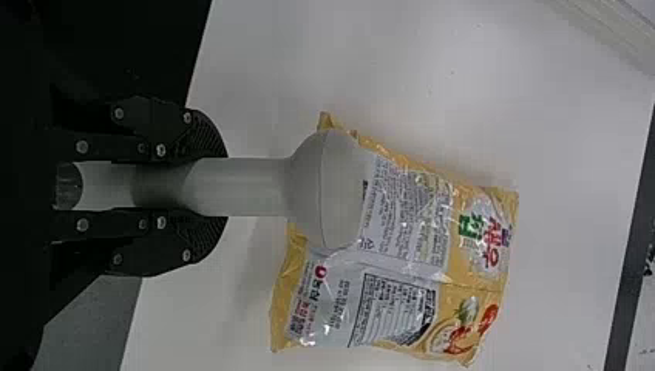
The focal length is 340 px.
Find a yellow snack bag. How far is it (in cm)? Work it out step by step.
Position in the image: (399, 292)
Edges: (375, 345), (418, 163)
Span in the image = √((418 - 375)² + (345 - 163)²) = 187 px
Physical span ≈ 15.3 cm
Depth = focal length × physical span / span in the image = 340 × 15.3 / 187 = 27.8 cm
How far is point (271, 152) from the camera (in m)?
0.285
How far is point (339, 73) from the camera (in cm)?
30.4
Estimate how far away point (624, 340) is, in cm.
176.6
